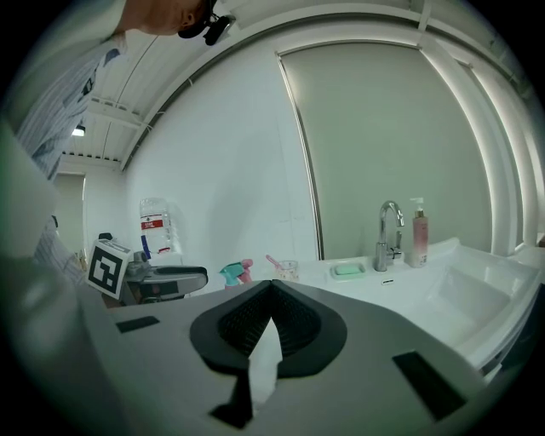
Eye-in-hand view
I need to know which of the point at <269, 134> and the point at <296, 280> is farther from the camera.
Answer:
The point at <269, 134>.
Find the depth of the point at <203, 218>.
Answer:
80.5 centimetres.
Is it the point at <335, 140> or the point at <222, 263> that's farther from the camera?
Answer:
The point at <222, 263>.
Can you measure the point at <203, 218> to the point at <269, 134>?
Answer:
66.4 centimetres.
Can you tell how far the point at <264, 320> is from the camera?
Answer:
9.0 centimetres.
The point at <234, 171> — depth?
Answer:
69.4 centimetres.
